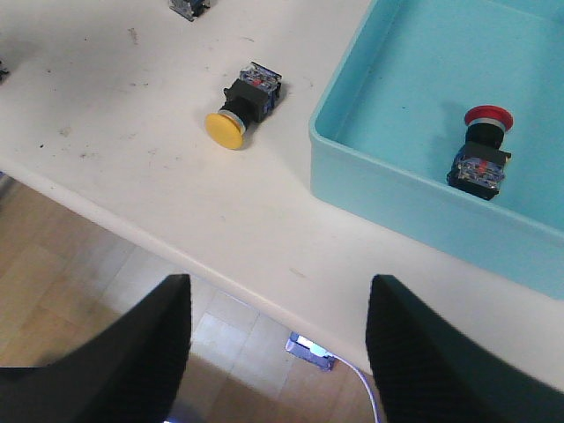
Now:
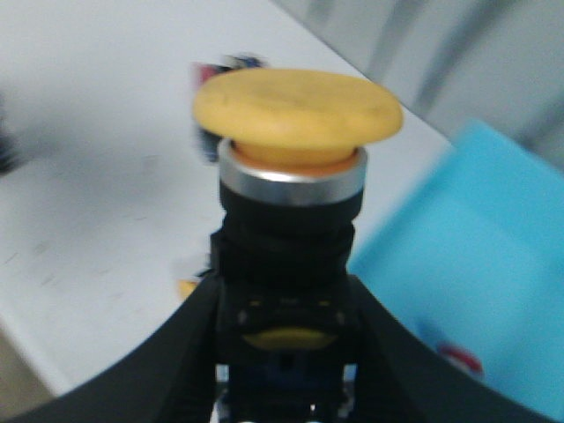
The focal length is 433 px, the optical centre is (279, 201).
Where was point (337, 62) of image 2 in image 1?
out of view
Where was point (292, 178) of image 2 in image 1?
moved
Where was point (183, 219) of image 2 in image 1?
[187, 73]
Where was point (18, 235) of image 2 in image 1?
[39, 129]
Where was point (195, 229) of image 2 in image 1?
[201, 78]
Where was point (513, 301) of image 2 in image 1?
[524, 52]
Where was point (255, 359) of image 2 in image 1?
moved
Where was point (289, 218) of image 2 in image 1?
moved
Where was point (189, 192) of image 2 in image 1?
[182, 48]
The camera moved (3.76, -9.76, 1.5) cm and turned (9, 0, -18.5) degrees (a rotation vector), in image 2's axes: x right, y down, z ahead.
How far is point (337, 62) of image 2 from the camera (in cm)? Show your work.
In image 1: out of view, so can't triangulate
Depth: about 58.3 cm
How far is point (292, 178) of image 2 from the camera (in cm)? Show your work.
In image 1: it moved, so can't triangulate
Depth: about 7.9 cm
